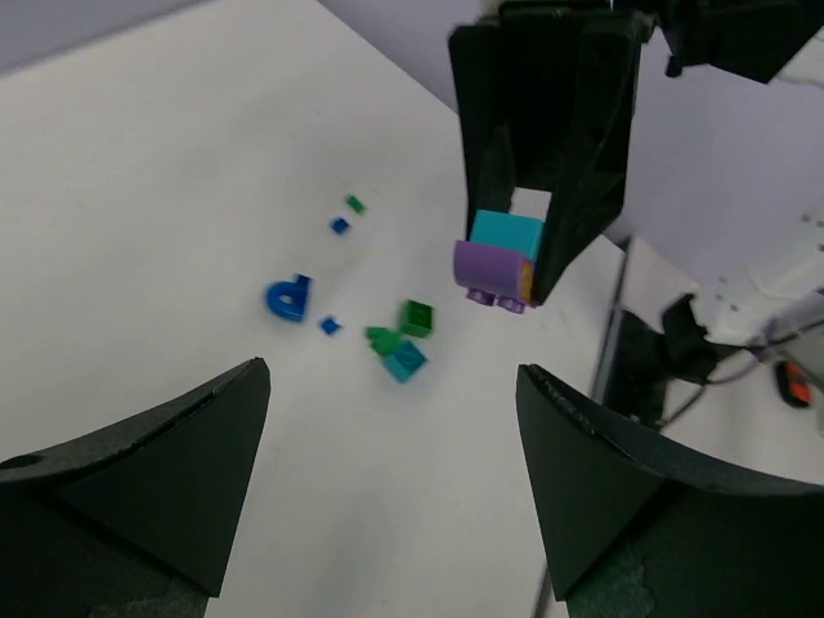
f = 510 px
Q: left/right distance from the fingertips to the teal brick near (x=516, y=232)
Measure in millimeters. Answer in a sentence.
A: To be in line with the teal brick near (x=516, y=232), the fingertips should slide 54 mm right.
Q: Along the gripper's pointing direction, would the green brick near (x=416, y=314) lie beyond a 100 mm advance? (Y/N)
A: Y
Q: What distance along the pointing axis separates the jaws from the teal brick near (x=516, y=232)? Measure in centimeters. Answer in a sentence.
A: The forward offset of the teal brick near (x=516, y=232) from the gripper's fingertips along the gripper's axis is 9.7 cm.
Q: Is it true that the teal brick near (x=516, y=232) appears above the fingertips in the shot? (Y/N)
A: Y.
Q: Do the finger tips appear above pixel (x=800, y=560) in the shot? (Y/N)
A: Y.
